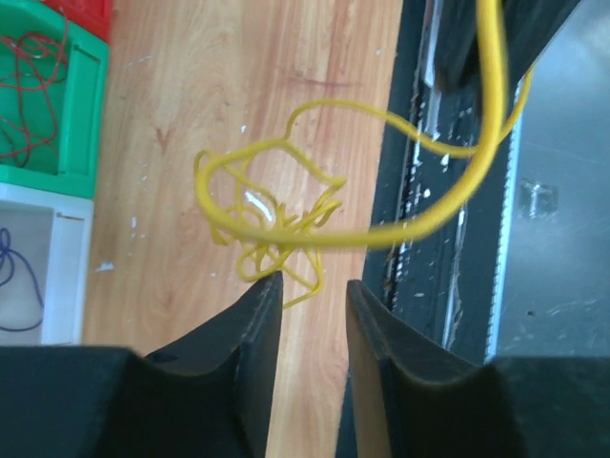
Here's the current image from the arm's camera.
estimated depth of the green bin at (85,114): 30.6 cm
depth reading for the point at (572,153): 48.3 cm
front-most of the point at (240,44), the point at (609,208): The point at (240,44)
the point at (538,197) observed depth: 46.4 cm
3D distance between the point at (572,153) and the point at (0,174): 55.9 cm
